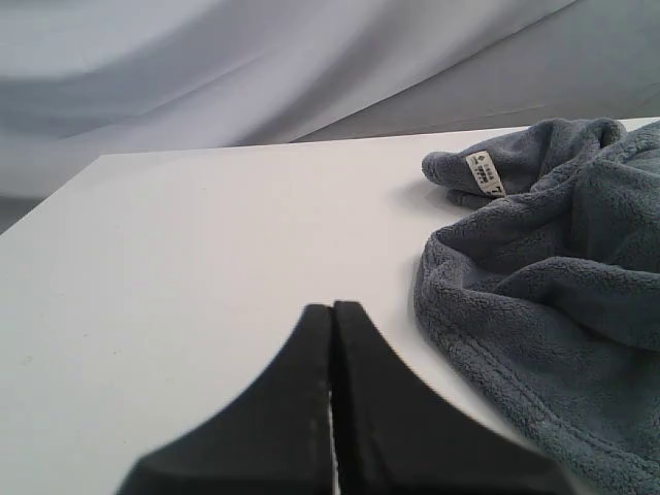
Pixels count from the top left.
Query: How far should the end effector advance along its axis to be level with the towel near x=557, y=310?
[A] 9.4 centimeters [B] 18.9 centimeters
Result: [B]
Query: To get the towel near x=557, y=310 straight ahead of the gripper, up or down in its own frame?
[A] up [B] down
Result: [B]
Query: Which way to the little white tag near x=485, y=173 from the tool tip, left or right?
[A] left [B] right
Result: [B]
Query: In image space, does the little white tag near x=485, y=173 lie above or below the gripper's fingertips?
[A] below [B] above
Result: [B]
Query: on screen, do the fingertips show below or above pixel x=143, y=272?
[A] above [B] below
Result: [B]
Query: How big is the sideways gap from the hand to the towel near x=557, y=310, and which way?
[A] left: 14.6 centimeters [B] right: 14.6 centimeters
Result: [B]
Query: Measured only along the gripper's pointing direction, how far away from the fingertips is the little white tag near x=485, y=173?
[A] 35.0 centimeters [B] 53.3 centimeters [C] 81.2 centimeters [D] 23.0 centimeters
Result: [A]
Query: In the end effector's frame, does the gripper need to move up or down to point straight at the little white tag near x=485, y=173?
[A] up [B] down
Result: [B]
